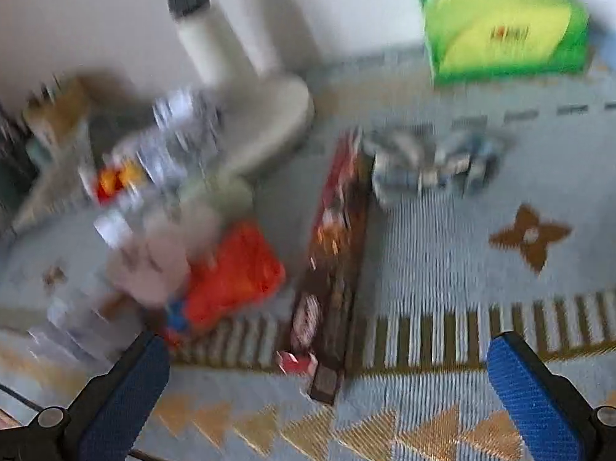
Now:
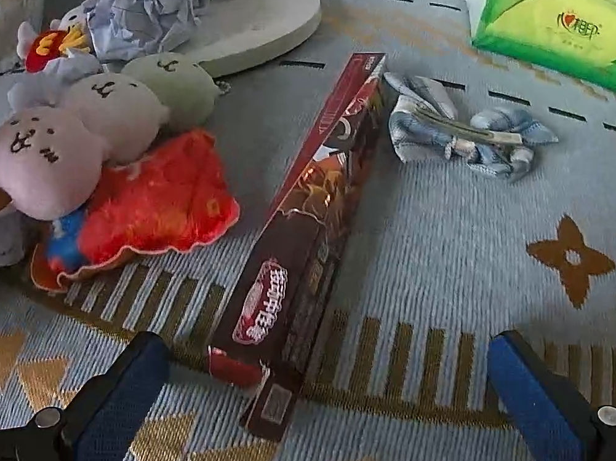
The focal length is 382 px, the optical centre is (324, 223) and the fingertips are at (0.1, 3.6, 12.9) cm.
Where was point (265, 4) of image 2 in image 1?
[267, 108]
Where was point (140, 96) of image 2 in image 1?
[200, 211]
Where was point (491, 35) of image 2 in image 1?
[446, 71]
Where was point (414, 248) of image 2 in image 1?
[405, 262]
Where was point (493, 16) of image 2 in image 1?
[440, 57]
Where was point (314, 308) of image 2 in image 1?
[341, 318]
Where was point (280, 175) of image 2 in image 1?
[307, 240]
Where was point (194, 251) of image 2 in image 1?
[261, 302]
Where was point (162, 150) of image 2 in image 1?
[224, 243]
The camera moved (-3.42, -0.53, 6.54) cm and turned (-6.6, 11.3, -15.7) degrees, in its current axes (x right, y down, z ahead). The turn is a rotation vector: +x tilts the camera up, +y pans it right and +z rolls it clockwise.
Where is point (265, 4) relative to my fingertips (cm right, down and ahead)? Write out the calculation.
In image 1: (267, 108)
Lens distortion: too large to triangulate
Depth by eye ≈ 22.6 cm
Right of the camera ≈ -4.0 cm
Down from the camera ≈ -14.9 cm
Offset = (right, down, depth) - fingertips = (-4.0, -14.9, 22.6) - (0.1, 3.6, 12.9) = (-4.1, -18.5, 9.7) cm
Between the fingers? no
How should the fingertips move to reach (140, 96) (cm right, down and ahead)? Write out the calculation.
In image 1: (200, 211)
Lens distortion: too large to triangulate
Depth by eye ≈ 13.5 cm
Right of the camera ≈ -7.4 cm
Down from the camera ≈ -5.2 cm
Offset = (right, down, depth) - fingertips = (-7.4, -5.2, 13.5) - (0.1, 3.6, 12.9) = (-7.5, -8.8, 0.6) cm
Between the fingers? no
